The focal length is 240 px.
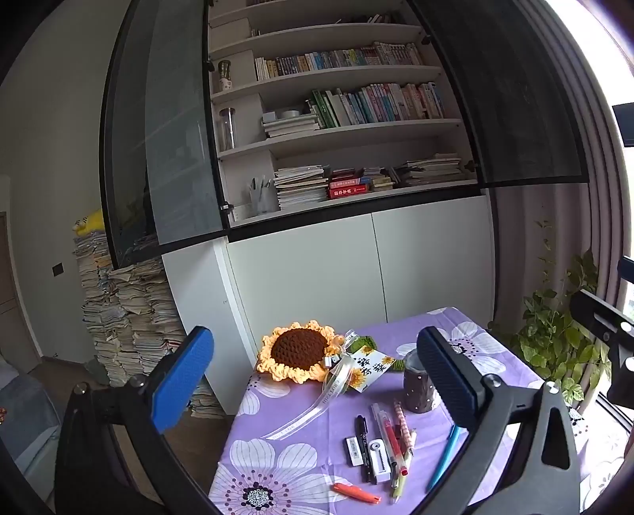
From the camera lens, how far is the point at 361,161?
3.552 feet

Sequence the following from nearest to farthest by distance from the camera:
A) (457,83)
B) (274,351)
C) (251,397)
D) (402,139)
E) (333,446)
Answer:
(333,446) < (251,397) < (274,351) < (457,83) < (402,139)

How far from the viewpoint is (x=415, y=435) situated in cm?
27.8

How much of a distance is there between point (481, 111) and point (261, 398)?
117.9 centimetres

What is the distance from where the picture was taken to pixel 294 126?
0.794 metres

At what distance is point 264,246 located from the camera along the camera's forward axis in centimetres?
82.6

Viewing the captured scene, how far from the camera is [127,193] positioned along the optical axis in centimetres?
36.2

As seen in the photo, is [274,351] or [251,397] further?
[274,351]

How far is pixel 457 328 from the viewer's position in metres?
0.537

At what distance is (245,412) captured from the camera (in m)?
0.402

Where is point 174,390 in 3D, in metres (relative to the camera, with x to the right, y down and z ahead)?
(-0.053, 0.049, 0.069)

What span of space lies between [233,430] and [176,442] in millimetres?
936

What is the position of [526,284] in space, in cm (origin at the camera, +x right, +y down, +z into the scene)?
(84.4, 10.4, 71.4)

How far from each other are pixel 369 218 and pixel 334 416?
63.1 centimetres

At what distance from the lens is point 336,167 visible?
1087 millimetres

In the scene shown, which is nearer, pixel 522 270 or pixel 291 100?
pixel 522 270

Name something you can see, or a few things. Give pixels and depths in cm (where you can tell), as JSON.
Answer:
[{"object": "blue pen", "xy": [444, 462]}, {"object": "purple flowered tablecloth", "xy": [281, 411], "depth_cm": 40.3}, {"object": "pink patterned pen", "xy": [404, 428], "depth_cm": 28.9}, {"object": "black marker", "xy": [363, 440], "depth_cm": 29.3}, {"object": "crochet sunflower", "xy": [297, 351], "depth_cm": 49.9}]

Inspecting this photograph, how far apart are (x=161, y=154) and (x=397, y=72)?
94.7 centimetres
